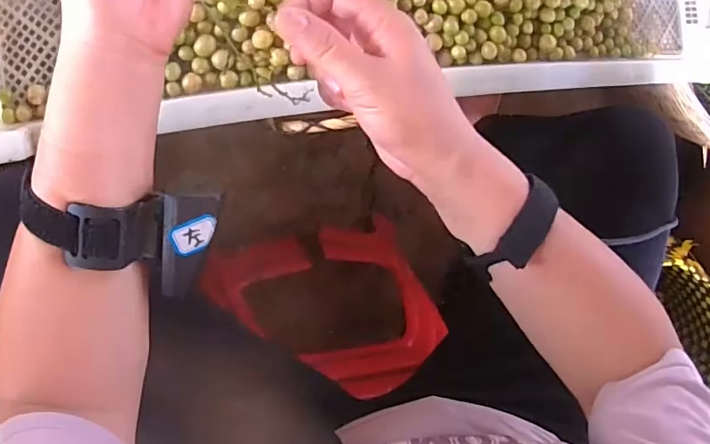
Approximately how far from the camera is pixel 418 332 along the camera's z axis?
0.676 metres

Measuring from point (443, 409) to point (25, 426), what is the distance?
30.1 cm

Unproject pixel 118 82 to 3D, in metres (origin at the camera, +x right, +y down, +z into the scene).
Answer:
(-0.116, -0.069, 0.246)

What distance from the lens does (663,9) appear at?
0.564 m

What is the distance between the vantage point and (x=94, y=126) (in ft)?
0.803

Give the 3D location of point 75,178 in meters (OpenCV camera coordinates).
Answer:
(-0.140, -0.021, 0.249)

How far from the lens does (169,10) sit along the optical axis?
0.254 metres

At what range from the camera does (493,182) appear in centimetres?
29.7

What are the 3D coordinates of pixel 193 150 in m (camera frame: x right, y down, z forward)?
(-0.266, -0.118, 0.871)

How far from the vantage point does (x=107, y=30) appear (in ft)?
0.764

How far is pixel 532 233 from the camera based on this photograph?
29.8 cm

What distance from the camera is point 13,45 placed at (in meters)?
0.375

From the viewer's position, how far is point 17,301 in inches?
10.50

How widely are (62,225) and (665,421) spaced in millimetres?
354
